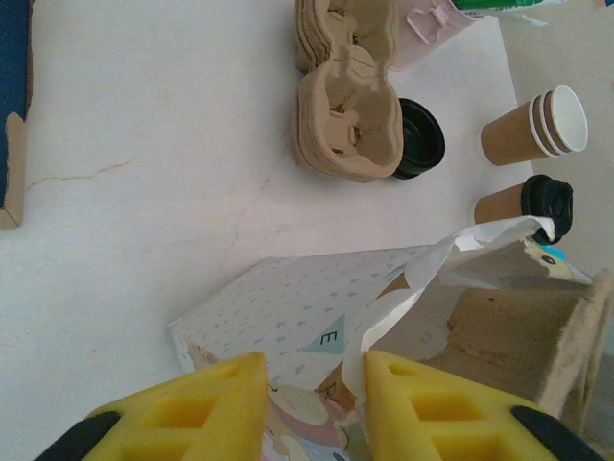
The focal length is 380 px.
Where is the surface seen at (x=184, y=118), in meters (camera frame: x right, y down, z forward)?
(-0.110, -0.100, 0.337)

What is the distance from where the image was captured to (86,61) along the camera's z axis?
301 mm

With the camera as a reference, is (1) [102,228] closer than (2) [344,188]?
Yes

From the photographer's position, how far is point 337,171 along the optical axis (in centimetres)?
34.0

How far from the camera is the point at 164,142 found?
0.325 meters

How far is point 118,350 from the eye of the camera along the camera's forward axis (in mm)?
284

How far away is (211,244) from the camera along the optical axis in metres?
0.334

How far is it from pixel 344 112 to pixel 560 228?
30.2cm

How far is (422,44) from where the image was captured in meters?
0.435

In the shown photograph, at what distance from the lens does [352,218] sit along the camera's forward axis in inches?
16.56

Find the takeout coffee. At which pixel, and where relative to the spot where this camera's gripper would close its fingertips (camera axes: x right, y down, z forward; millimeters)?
(532, 202), offset (266, -68, 351)

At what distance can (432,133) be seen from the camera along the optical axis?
44.8 cm

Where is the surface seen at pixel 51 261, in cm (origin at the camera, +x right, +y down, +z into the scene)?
(-18.5, 2.3, 27.0)

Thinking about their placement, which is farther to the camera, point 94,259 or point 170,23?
point 170,23

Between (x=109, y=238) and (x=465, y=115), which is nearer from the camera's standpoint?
(x=109, y=238)

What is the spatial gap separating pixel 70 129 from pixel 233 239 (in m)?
0.155

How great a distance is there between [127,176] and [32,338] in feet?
0.442

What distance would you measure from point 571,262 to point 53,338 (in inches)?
30.41
